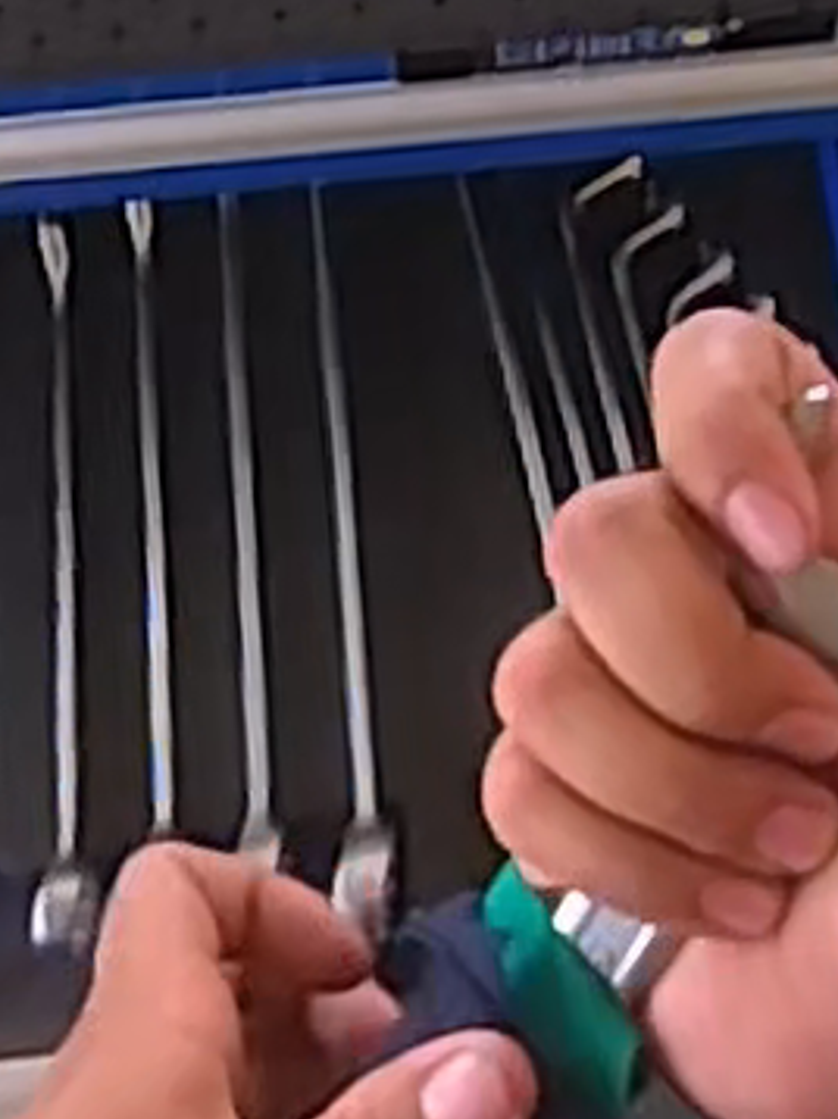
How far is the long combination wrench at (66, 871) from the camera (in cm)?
71.4
